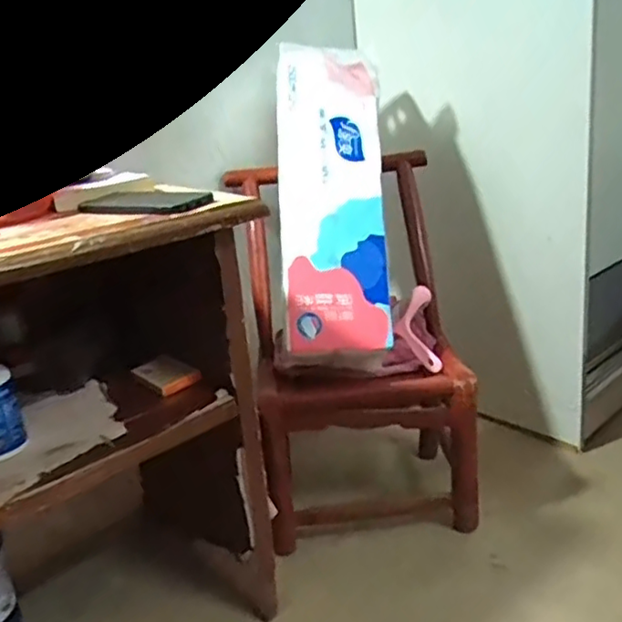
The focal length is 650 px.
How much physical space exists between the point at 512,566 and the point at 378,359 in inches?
15.98

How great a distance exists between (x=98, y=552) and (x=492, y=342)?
2.939ft

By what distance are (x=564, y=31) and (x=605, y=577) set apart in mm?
880

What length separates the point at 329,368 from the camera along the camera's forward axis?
3.780 ft

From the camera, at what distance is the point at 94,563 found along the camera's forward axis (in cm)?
116.3

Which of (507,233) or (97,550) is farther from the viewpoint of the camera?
(507,233)

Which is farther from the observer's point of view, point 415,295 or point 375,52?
point 375,52

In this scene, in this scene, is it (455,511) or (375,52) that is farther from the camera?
(375,52)

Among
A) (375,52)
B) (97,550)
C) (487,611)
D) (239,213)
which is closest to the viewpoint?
(239,213)

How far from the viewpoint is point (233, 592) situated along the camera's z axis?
3.502ft

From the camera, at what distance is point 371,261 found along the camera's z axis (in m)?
1.081

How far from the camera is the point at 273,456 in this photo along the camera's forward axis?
3.658 feet

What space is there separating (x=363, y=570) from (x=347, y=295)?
0.465 meters

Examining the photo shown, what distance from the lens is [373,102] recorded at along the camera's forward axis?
3.703ft

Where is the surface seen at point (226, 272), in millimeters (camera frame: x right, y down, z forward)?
(-108, -50, 838)

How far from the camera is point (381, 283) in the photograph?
108.4 cm

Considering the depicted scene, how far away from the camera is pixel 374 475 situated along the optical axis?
1.386 meters

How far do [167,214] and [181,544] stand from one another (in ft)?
2.262

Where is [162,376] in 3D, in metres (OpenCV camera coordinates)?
(-0.215, 0.095, 0.950)

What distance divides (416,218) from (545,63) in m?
0.344

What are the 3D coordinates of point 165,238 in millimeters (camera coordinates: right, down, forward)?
(-161, -80, 726)

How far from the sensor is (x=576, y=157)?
112.7cm

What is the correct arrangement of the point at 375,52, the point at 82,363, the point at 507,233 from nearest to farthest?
the point at 82,363 < the point at 507,233 < the point at 375,52
